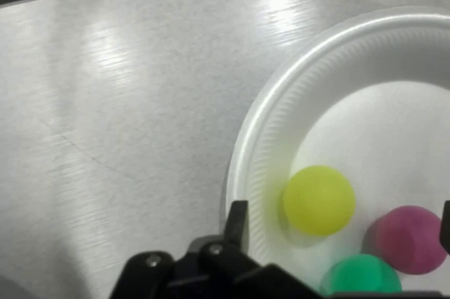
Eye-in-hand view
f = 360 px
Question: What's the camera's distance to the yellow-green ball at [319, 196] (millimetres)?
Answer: 187 mm

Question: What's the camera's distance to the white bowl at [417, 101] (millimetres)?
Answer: 223 mm

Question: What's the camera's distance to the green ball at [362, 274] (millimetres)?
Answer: 185 mm

